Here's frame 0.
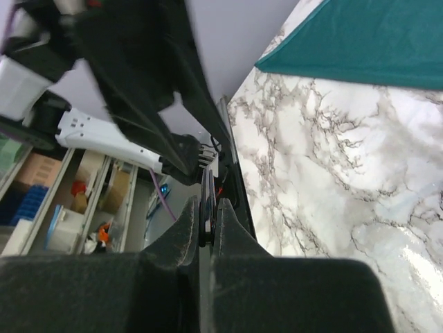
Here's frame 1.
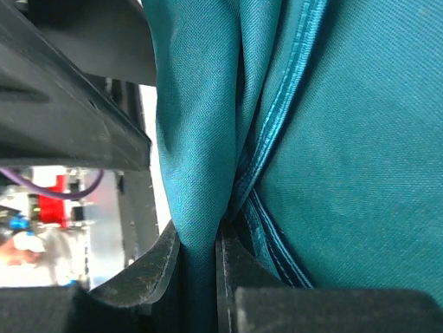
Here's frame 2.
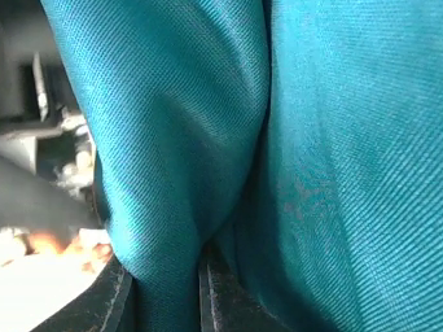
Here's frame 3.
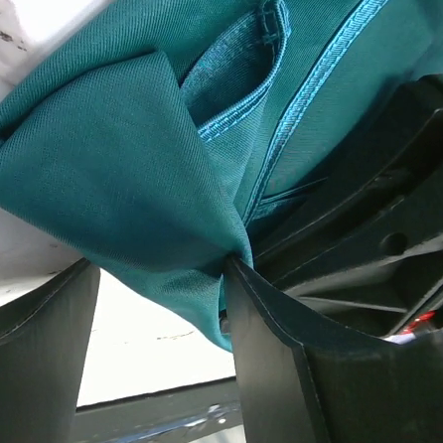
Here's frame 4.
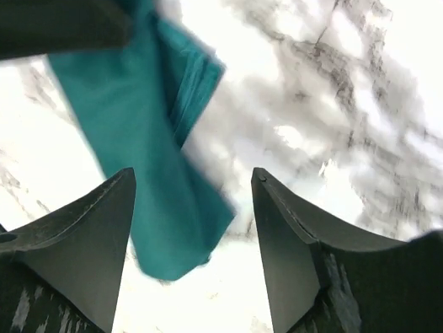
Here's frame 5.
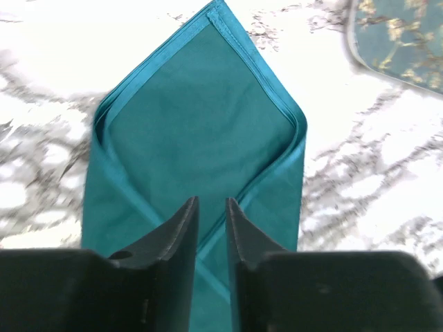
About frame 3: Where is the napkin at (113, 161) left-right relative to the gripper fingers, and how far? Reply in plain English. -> The left/right displacement of the napkin at (113, 161) relative to the tool tip is 11 millimeters to the left.
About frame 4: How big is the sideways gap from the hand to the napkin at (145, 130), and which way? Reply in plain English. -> The lateral offset of the napkin at (145, 130) from the gripper fingertips is 25 millimeters to the left.
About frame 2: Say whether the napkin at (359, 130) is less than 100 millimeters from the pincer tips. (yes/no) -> yes
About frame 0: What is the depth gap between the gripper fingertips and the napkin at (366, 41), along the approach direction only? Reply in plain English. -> Looking down the gripper's axis, the fingertips are behind the napkin at (366, 41) by 293 millimeters.
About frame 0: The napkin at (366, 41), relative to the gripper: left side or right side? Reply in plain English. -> The lateral correction needed for the napkin at (366, 41) is to the right.
